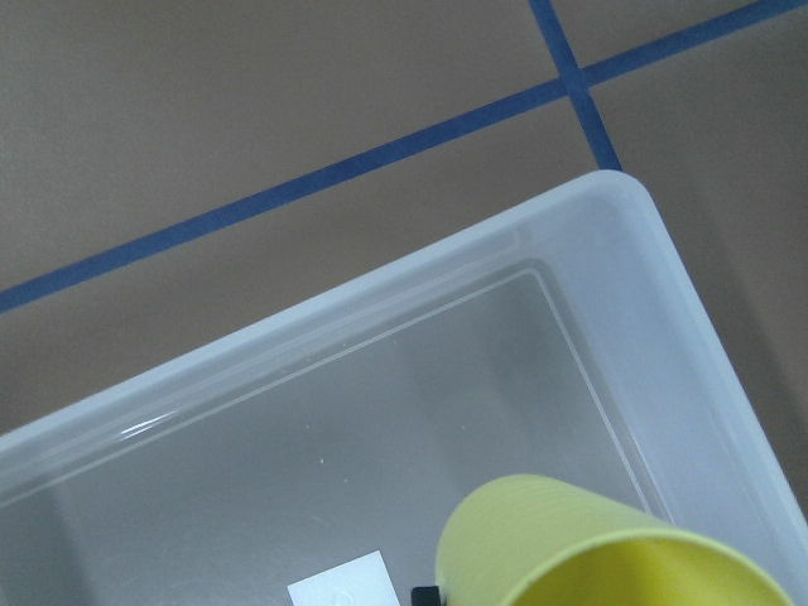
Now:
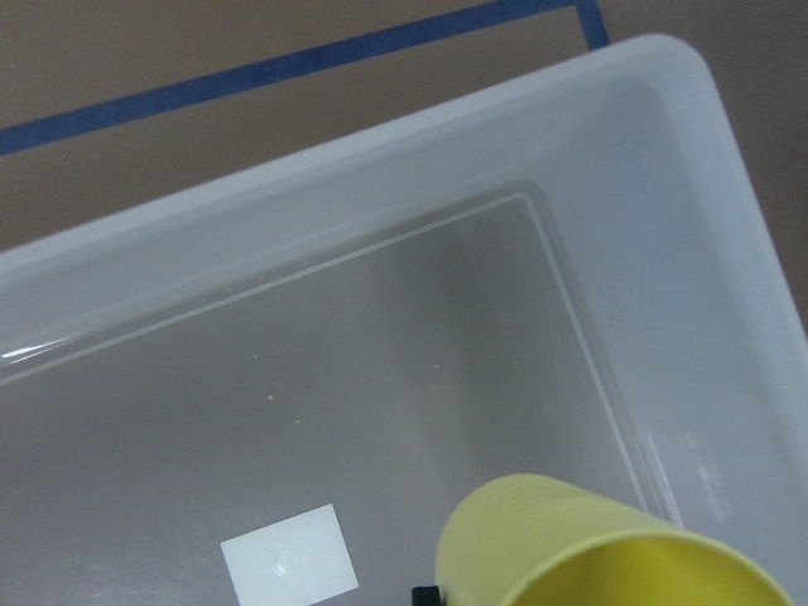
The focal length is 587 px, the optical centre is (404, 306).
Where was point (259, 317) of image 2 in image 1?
[309, 393]
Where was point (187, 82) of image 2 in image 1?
[240, 201]
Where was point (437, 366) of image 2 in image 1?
[464, 427]
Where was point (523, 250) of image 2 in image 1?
[534, 319]
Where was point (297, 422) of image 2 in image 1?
[345, 481]
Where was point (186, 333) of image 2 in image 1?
[250, 410]
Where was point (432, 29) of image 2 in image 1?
[441, 133]
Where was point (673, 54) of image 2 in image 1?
[617, 185]
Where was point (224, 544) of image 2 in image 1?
[290, 587]
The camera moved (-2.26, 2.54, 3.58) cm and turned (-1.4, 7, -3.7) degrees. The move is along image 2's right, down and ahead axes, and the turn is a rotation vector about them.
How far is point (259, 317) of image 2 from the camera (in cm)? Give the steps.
Same point in image 1: (309, 393)
Lens distortion: small
Without the rotation = (309, 393) rotated by (1.4, -7, 3.7) degrees = (229, 372)
Shift in y = 372 − 317 = 55 px
Pixels from centre = 372 − 306 = 66 px
Depth = (focal length × move down − pixels from centre × move ahead) / shift = (587 × 2.54 − 66 × 3.58) / 55 = (1490.98 − 236.28) / 55 = 1254.7 / 55 = 22.8 cm
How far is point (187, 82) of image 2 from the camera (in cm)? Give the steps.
Same point in image 1: (240, 201)
Lens distortion: small
Without the rotation = (240, 201) rotated by (1.4, -7, 3.7) degrees = (167, 168)
Shift in y = 168 − 82 = 86 px
Pixels from centre = 168 − 306 = -138 px
Depth = (focal length × move down − pixels from centre × move ahead) / shift = (587 × 2.54 − (-138) × 3.58) / 86 = (1490.98 − (-494.04)) / 86 = 1985.02 / 86 = 23.1 cm
